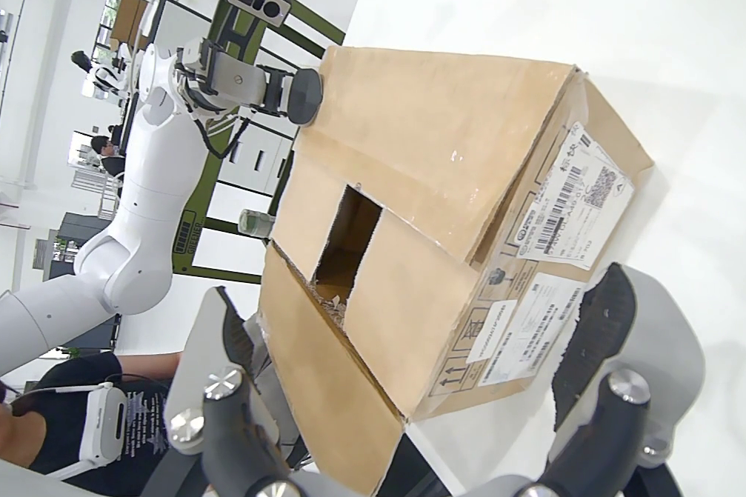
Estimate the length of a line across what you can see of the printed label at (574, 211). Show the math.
Actual size ≈ 8.0 cm
Edges: (549, 261), (605, 153)
Apparent size = √((605 − 549)² + (261 − 153)²) = 122 px
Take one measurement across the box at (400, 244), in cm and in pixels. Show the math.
Actual size ≈ 32.3 cm
Edges: (288, 186), (561, 328)
Apparent size = √((561 − 288)² + (328 − 186)²) = 308 px
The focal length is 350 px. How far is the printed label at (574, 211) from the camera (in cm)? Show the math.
Depth = focal length × actual size ÷ apparent size = 350 × 8.0 ÷ 122 = 23.0 cm
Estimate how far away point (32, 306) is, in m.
0.417
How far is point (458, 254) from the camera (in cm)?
21.4
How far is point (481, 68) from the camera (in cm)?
21.8
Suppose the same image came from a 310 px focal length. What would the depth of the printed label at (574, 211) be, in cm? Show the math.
Depth = focal length × actual size ÷ apparent size = 310 × 8.0 ÷ 122 = 20.3 cm
